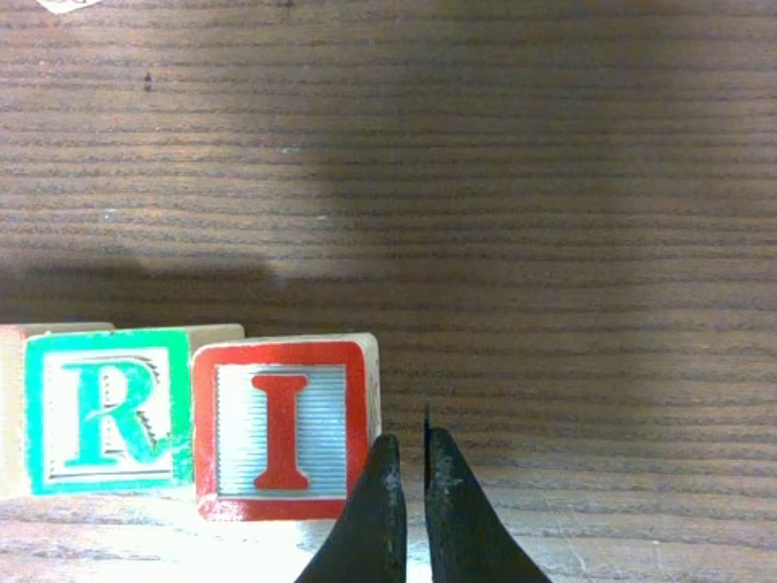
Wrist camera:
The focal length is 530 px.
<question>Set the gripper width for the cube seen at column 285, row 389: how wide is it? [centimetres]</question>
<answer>Around 3.1 centimetres</answer>
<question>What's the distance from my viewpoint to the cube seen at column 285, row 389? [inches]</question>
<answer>Around 3.5 inches</answer>
